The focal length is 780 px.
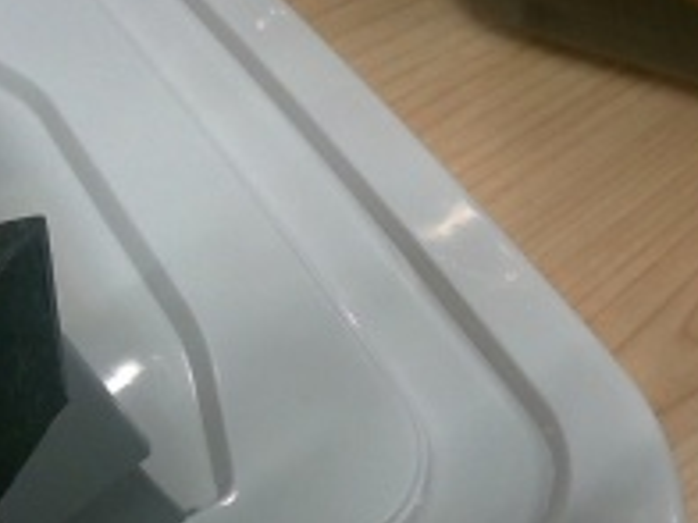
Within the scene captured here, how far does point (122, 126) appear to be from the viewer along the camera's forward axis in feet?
0.59

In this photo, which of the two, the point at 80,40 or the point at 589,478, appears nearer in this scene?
the point at 589,478

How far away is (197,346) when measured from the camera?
0.15 meters

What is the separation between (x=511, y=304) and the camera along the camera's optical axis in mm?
149

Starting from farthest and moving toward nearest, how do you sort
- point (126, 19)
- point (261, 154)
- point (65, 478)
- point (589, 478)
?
point (126, 19) → point (261, 154) → point (589, 478) → point (65, 478)

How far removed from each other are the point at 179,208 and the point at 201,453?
0.06 metres

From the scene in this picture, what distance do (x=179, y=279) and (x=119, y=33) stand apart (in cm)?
7.4

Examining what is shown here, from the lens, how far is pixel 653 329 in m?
0.16

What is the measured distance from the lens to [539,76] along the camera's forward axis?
192 millimetres

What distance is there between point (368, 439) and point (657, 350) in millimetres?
61

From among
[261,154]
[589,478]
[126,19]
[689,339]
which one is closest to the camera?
[589,478]

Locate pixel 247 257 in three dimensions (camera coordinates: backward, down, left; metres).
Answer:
(-0.164, -0.001, 0.021)

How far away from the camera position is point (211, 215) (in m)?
0.17

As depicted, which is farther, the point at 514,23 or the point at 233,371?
the point at 514,23

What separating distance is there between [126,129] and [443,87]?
3.03 inches

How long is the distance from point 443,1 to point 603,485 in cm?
13.1

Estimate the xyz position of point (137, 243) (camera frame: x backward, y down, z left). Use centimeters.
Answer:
(-16.6, -0.4, 4.5)

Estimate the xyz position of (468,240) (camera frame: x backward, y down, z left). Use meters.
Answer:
(-0.156, -0.004, -0.024)

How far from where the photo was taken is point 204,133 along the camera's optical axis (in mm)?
181

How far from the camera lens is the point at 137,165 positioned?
17.6 cm

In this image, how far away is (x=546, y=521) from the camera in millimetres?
134

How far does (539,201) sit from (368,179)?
0.04 metres
